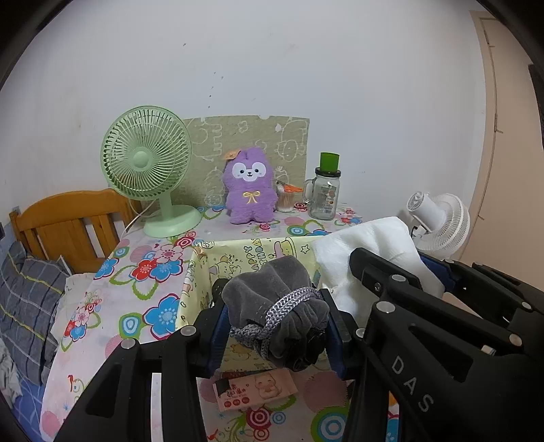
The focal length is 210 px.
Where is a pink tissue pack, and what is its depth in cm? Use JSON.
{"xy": [255, 390], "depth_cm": 18.9}
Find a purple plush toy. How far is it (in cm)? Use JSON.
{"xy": [250, 185], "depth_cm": 52.7}
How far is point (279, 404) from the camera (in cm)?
18.3
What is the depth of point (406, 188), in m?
0.739
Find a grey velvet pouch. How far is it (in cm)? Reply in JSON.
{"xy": [269, 303], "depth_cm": 8.6}
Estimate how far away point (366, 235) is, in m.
0.121
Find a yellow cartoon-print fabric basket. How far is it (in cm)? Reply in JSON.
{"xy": [237, 251], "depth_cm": 29.5}
